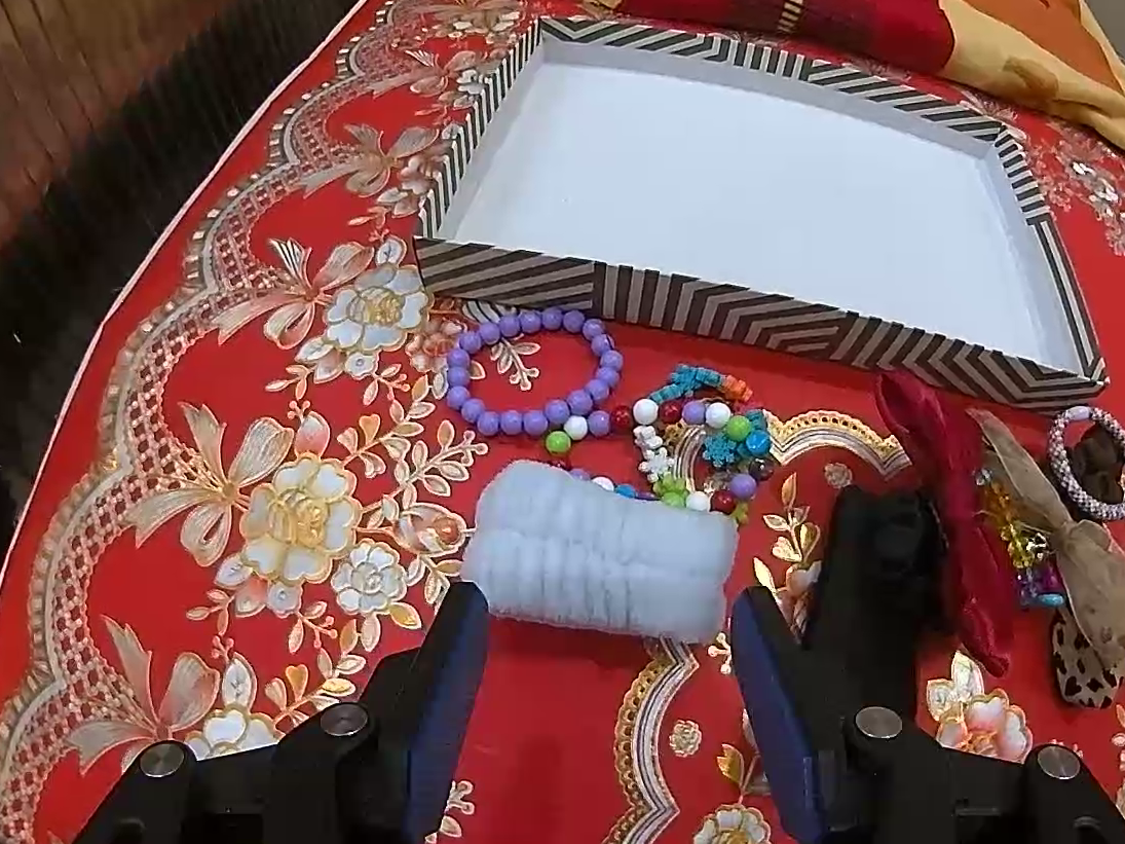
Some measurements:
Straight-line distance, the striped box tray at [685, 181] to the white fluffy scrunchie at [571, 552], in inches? 8.7 inches
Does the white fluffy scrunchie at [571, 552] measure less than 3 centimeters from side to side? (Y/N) N
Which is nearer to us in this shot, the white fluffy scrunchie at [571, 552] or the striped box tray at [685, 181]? The white fluffy scrunchie
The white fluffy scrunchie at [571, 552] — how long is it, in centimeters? 7.8 centimeters
